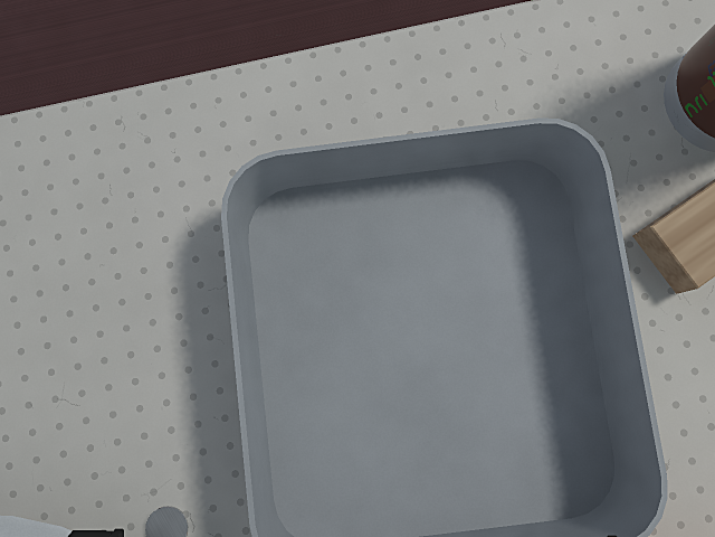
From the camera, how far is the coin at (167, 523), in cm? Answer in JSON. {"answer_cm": 32.2}
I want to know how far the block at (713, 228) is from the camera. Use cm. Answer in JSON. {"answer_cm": 31.7}
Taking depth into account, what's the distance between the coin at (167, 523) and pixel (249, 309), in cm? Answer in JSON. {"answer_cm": 11.1}
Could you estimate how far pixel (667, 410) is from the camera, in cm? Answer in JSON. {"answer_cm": 32.7}
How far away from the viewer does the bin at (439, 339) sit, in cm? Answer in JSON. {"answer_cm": 33.2}
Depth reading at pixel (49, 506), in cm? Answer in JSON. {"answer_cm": 32.6}
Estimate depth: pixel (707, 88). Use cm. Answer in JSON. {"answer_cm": 31.0}
